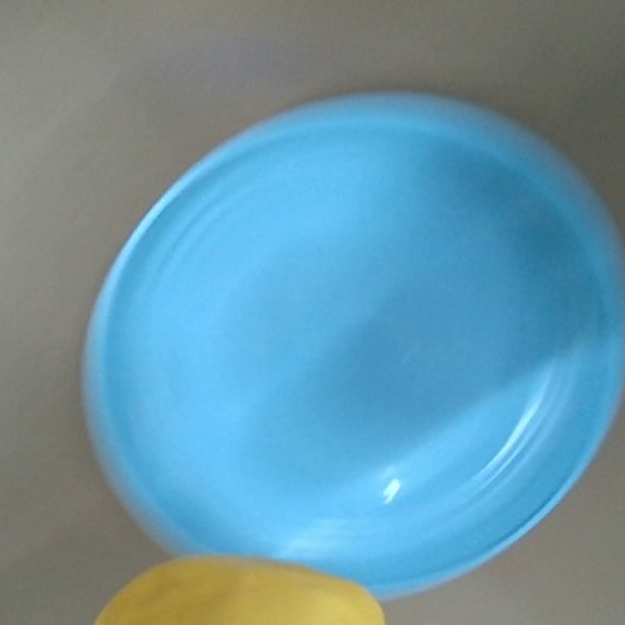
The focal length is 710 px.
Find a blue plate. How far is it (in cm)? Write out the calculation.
Location: (361, 336)
Endpoints: (108, 279), (619, 394)
Apparent size = √((619 − 108)² + (394 − 279)²) = 524 px
Physical size ≈ 19.7 cm
Distance from the camera = focal length × physical size / apparent size = 710 × 19.7 / 524 = 26.7 cm
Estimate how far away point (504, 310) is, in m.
0.271
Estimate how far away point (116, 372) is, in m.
0.273
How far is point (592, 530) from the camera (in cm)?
33.1
